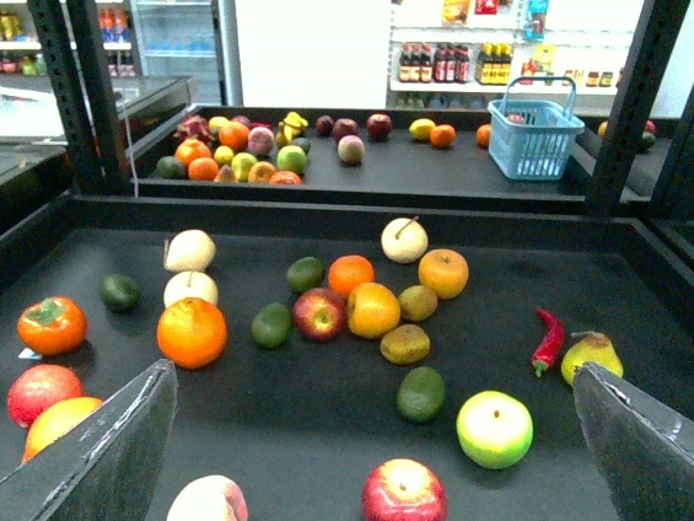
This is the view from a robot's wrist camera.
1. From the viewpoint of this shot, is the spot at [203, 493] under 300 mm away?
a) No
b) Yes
a)
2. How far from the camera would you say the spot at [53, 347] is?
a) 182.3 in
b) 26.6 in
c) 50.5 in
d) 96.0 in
b)
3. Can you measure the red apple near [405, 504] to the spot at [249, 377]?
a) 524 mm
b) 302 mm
b)
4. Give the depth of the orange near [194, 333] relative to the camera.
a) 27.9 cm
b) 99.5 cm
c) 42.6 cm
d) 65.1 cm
d)
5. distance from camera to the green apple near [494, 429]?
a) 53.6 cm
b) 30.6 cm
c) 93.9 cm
a)
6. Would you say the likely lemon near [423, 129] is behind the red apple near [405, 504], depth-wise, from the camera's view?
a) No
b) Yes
b)
